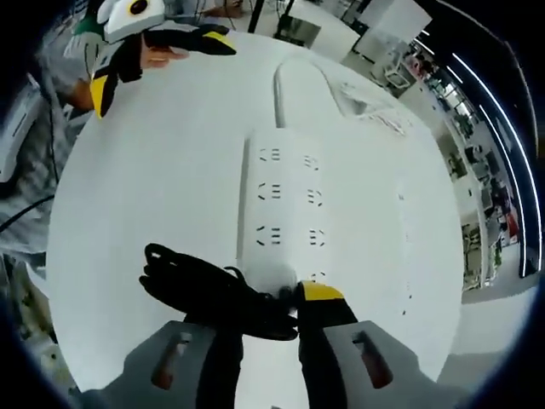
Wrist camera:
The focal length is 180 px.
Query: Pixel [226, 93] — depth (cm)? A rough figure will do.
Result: roughly 25 cm
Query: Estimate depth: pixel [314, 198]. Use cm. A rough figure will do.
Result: roughly 20 cm
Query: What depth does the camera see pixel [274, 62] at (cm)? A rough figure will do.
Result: roughly 32 cm
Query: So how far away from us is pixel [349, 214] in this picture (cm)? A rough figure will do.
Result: roughly 24 cm
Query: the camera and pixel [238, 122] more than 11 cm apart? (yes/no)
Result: yes
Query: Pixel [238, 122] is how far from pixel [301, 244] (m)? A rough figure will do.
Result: roughly 0.18 m
